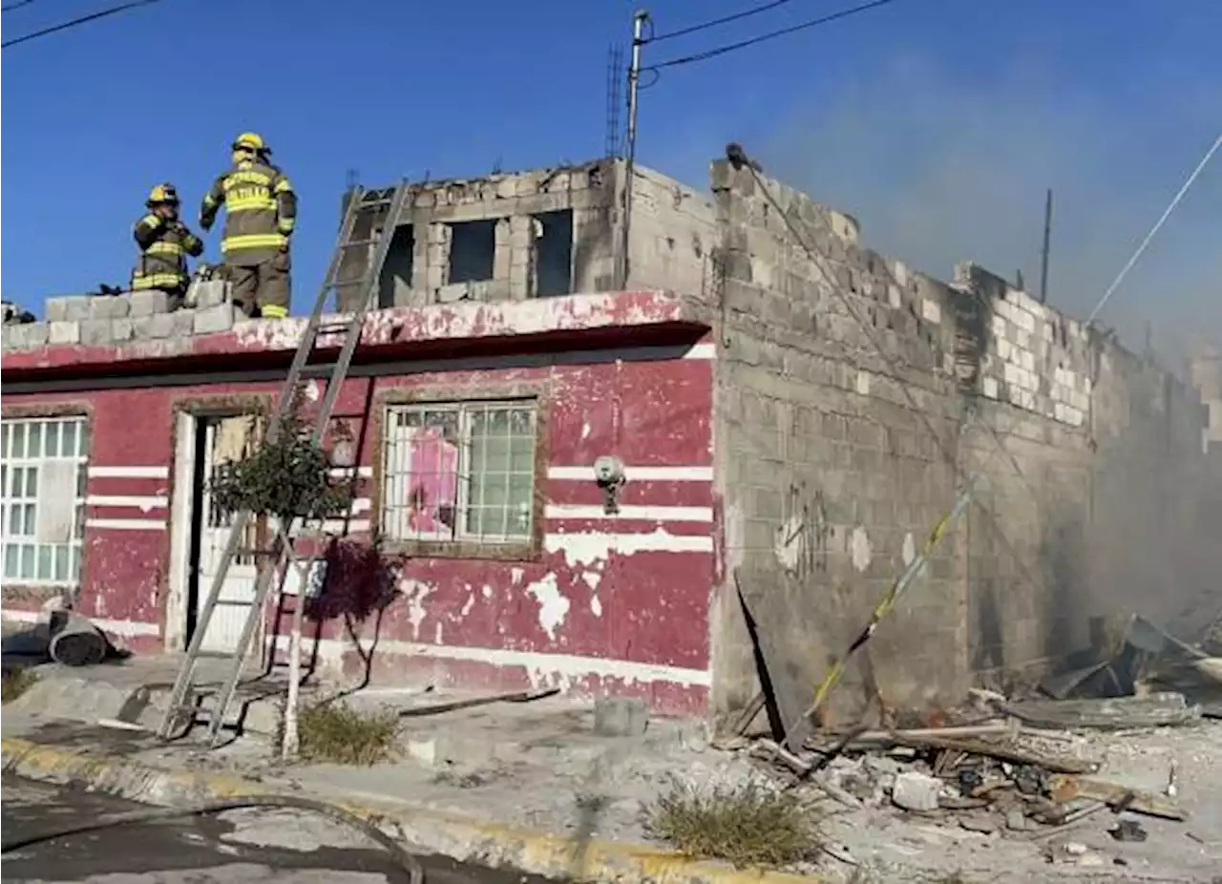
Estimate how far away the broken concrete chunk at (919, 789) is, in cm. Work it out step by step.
Edge pixels: (891, 791), (941, 791)
Physical span ≈ 32.6 cm
Span in pixels = 941 - 891 = 50 px
Focal length ≈ 1320 px
Depth = focal length × physical span / span in pixels = 1320 × 32.6 / 50 = 860.6 cm
